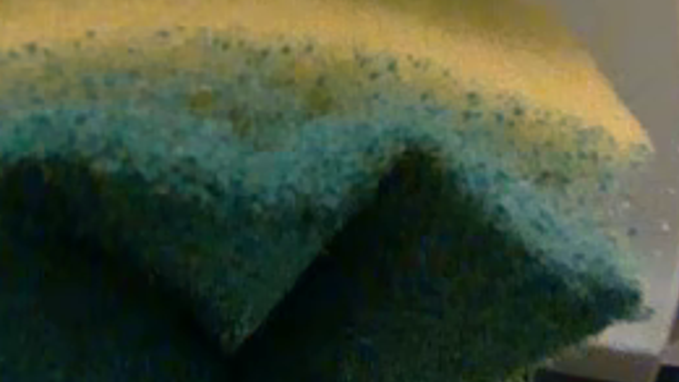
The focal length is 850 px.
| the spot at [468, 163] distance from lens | 7.9 centimetres |
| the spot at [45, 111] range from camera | 6.7 centimetres |
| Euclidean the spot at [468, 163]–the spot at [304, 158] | 1.5 centimetres |
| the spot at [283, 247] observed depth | 8.2 centimetres |
